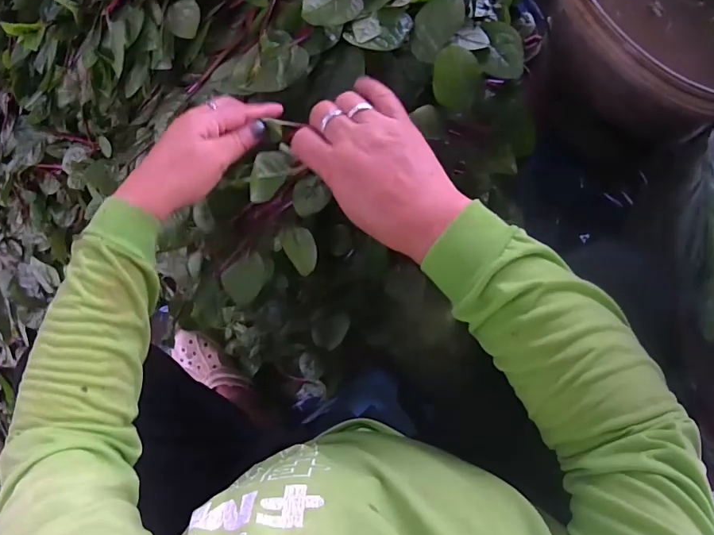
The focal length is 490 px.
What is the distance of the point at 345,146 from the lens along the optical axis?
0.35m

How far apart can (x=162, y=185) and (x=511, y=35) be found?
0.37m

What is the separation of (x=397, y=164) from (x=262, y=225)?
16.1 centimetres

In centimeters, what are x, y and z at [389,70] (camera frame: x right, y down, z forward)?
(4.2, -20.5, 48.4)

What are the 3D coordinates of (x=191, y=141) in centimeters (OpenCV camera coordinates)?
(-12.4, -9.9, 35.2)

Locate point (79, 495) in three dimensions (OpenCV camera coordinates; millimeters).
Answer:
(-163, 141, 238)

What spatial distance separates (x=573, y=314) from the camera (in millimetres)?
299

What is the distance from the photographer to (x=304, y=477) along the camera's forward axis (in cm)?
29.7

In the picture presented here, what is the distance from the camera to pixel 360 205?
35.6cm

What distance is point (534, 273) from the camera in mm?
319

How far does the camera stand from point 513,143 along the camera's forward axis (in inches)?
21.69

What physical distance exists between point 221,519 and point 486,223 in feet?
0.85

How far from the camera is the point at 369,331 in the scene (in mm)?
672

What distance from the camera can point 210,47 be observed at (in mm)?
487

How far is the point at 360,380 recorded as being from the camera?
67.7cm

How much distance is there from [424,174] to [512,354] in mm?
141

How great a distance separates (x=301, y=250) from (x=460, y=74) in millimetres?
239
